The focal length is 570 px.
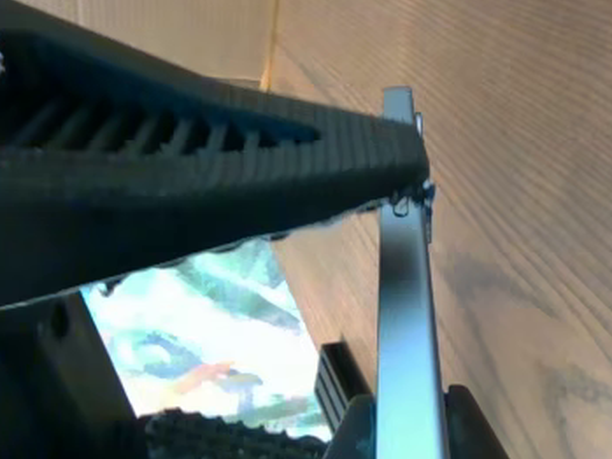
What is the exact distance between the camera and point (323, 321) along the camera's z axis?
0.586 metres

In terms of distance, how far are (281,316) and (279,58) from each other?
46.4 centimetres

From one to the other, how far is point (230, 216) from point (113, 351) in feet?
3.071

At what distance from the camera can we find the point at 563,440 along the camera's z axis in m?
0.255

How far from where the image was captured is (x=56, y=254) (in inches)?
2.52

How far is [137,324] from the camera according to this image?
3.055ft

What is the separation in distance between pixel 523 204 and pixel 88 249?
25.0 centimetres

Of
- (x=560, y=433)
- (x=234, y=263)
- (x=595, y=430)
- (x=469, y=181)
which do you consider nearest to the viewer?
(x=595, y=430)

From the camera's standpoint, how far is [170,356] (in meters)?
0.981

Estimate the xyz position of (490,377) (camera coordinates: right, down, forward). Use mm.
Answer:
(105, 84, 312)

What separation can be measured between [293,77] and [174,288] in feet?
1.359

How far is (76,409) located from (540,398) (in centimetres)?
22.2

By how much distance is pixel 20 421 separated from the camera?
12.1 cm

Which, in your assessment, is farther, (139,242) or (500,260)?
(500,260)

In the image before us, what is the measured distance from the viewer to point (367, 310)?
477 millimetres

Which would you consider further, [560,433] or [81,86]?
[560,433]

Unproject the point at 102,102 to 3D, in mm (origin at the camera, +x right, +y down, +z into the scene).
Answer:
(-30, -19, 90)

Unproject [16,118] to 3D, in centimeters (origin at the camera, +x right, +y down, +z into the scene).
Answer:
(-4.2, -1.6, 9.0)

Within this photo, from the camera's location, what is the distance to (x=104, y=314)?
2.970 ft

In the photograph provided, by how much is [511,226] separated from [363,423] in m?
0.240

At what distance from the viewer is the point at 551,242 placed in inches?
10.18

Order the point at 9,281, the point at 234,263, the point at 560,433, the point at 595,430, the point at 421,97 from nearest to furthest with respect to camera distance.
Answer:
1. the point at 9,281
2. the point at 595,430
3. the point at 560,433
4. the point at 421,97
5. the point at 234,263
